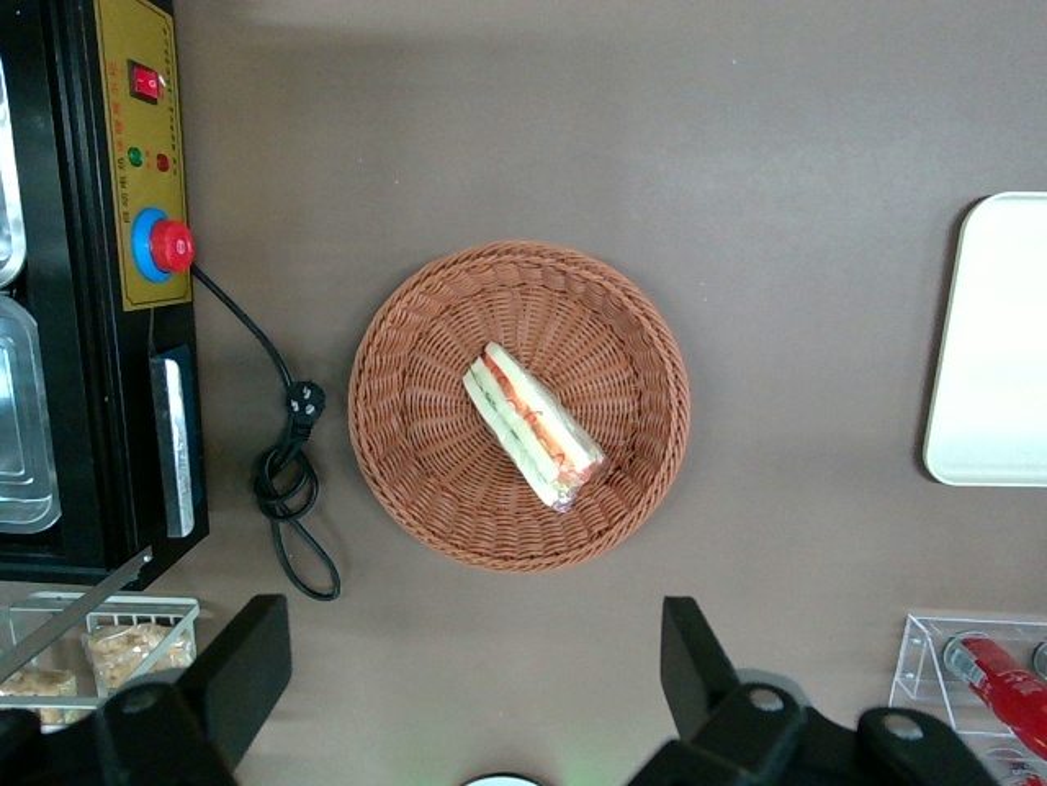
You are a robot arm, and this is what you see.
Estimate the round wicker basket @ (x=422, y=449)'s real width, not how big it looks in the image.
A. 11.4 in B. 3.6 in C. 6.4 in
A.
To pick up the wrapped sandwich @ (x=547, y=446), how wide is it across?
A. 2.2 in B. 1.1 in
A.
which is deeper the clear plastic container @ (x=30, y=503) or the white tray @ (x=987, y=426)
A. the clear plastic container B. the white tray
B.
